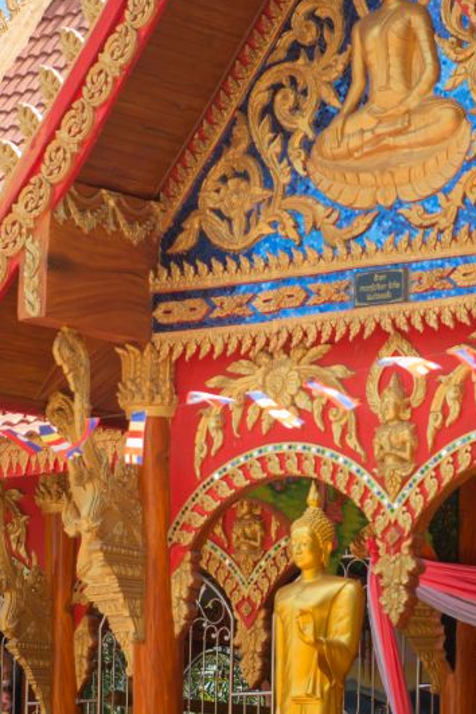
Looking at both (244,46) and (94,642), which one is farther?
(94,642)

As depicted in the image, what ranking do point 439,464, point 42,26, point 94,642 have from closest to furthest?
point 439,464 < point 94,642 < point 42,26

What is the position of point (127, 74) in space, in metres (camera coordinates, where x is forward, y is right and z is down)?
(10.83, -0.46, -1.17)

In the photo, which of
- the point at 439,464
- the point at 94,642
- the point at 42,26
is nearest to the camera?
the point at 439,464

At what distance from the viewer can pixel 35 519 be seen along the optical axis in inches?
557

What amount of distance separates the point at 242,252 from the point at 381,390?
100 centimetres

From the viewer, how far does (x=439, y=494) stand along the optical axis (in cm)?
1044

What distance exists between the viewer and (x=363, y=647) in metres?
13.7

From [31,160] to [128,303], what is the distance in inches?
31.7

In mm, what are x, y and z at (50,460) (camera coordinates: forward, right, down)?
(13150, -945, 522)

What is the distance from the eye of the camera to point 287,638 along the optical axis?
1037 centimetres

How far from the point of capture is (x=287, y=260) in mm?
11071

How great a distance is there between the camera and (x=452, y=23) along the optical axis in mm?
10595

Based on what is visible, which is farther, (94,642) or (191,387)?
(94,642)

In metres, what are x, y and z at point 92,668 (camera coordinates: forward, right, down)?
(13.79, -0.77, 1.65)

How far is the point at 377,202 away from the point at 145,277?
1.24 m

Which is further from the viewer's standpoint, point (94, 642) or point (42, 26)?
point (42, 26)

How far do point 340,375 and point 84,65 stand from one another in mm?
1680

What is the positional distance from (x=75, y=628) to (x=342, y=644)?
3693mm

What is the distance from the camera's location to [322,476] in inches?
428

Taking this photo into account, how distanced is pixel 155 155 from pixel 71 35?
0.74m

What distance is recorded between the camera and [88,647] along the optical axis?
13.7 m

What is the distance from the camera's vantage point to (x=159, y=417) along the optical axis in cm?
1140
